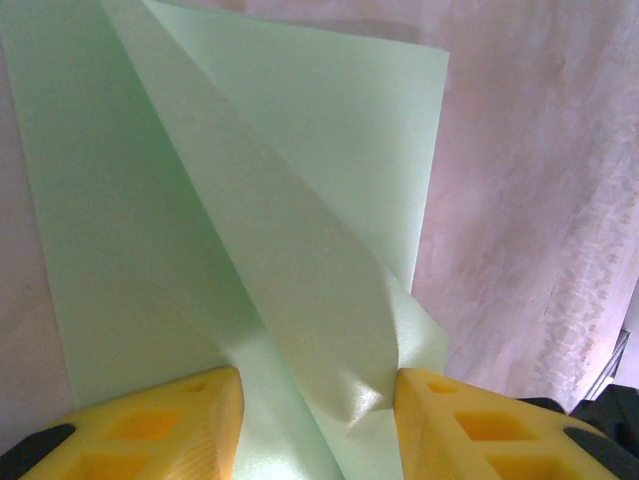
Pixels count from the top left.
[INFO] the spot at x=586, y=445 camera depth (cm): 5.9
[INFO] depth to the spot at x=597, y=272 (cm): 31.9
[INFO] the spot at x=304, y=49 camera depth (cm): 8.0
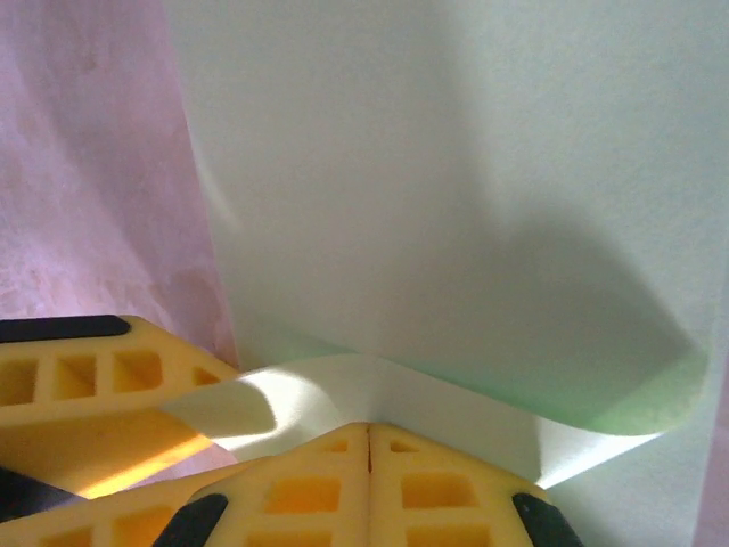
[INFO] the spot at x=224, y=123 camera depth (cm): 9.6
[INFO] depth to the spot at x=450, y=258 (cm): 7.0
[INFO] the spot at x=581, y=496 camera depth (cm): 6.7
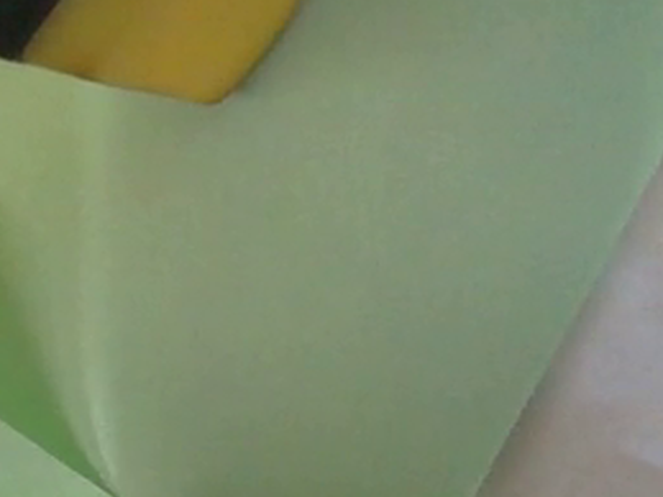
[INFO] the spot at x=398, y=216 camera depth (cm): 9.8
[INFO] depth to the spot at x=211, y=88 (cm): 9.3
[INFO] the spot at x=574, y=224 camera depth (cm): 9.7
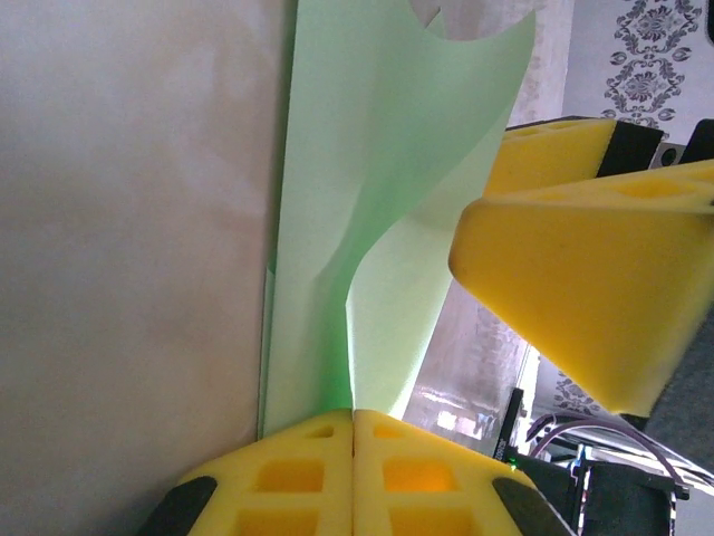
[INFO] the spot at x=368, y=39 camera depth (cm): 9.1
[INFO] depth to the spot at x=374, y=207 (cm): 10.0
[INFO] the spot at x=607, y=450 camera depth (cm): 65.9
